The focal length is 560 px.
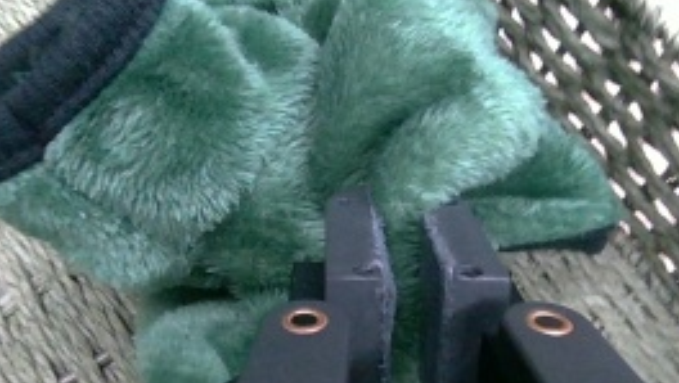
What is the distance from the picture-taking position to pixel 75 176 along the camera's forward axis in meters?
0.10

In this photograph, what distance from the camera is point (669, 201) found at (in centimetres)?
15.2

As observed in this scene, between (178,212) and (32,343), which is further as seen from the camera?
(32,343)

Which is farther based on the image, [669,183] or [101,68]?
[669,183]

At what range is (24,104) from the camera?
0.09 meters

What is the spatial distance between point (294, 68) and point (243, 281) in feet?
0.15

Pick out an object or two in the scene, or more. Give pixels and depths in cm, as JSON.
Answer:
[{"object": "fleece", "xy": [222, 109], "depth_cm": 11.0}, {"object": "basket wall", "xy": [633, 83], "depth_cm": 14.2}, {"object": "black knit cuff", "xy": [47, 70], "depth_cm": 9.4}]

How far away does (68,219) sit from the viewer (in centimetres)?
10.2

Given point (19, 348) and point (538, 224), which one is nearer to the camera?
point (538, 224)

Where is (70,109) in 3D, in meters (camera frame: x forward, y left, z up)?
(0.096, 0.046, 0.014)

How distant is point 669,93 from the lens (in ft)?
0.44

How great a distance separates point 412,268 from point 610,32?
8.8cm

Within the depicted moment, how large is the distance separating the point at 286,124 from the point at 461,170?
0.04 meters

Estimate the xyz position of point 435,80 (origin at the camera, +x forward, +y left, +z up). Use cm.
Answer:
(10.3, -1.8, 2.0)

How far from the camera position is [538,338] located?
2.69 inches

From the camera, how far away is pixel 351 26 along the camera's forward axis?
113 millimetres

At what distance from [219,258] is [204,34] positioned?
0.149 ft

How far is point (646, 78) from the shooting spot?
0.453ft
